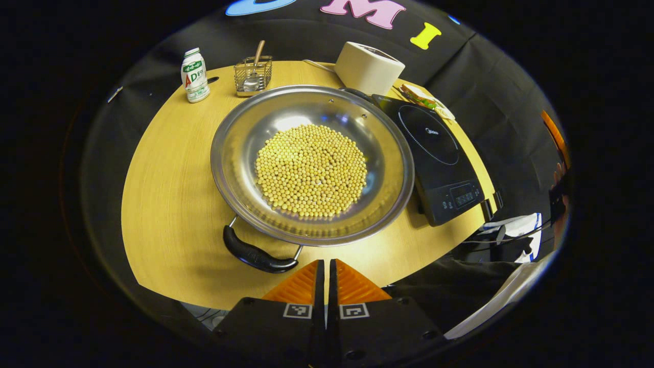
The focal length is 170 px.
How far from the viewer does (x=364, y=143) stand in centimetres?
26.6

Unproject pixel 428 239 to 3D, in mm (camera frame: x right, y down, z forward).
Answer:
(201, 116, 259)

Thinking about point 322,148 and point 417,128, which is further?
point 417,128

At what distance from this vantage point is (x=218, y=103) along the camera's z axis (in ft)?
0.949

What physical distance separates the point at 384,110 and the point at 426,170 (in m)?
0.170

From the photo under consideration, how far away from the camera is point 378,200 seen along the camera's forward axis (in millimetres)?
217

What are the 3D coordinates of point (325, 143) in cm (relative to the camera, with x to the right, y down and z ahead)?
(0.1, -8.1, 25.9)

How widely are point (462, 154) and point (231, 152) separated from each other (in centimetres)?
51.4

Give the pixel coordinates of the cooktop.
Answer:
(434, 153)

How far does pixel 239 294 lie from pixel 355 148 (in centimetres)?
32.0

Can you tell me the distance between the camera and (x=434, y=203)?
229 mm

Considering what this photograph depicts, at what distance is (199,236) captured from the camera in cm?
18.0

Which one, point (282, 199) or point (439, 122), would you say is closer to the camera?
point (282, 199)

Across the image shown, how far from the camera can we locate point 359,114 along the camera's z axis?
25.6cm

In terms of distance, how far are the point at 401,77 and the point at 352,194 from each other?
33.19 inches

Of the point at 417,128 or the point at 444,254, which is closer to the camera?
the point at 444,254

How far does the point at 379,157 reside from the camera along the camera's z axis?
25.3 centimetres

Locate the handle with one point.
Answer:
(258,254)

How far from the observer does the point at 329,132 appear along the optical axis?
26.9cm
